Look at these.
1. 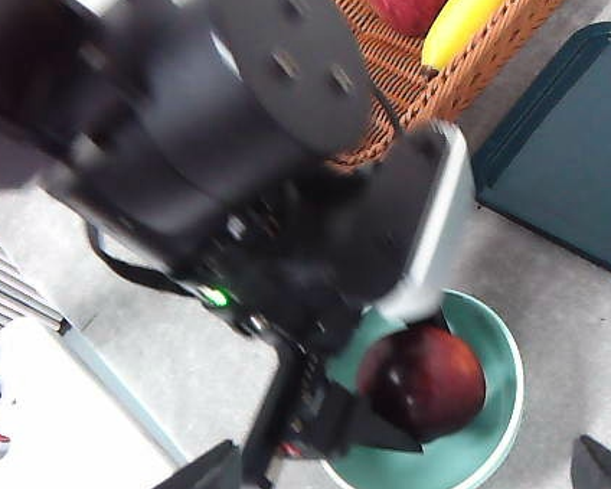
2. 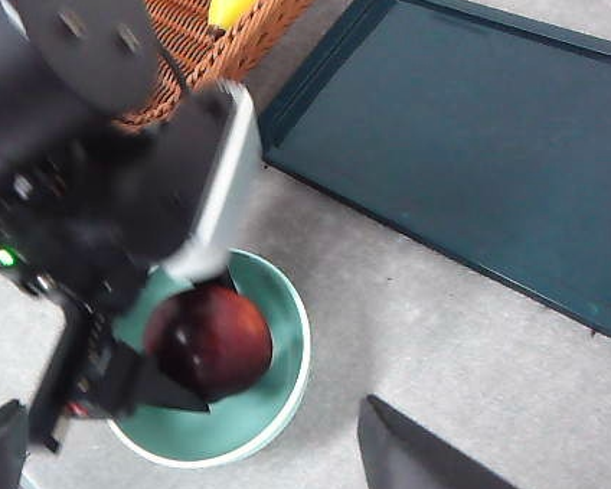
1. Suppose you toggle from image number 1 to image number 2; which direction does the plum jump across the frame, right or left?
left
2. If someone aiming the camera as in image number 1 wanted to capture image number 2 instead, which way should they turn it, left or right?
right
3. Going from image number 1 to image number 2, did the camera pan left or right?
right
